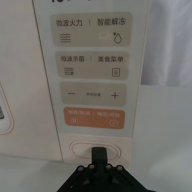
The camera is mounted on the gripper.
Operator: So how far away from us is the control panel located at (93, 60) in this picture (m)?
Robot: 0.124 meters.
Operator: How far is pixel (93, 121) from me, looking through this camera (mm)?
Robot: It's about 155 millimeters away.
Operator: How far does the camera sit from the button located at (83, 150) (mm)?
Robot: About 178 millimeters.
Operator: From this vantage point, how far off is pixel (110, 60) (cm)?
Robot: Pixel (110, 60) sits about 12.2 centimeters away.
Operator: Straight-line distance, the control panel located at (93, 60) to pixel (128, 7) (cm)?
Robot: 4.3 centimeters or so.
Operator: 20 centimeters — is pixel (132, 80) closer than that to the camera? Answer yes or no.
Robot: yes
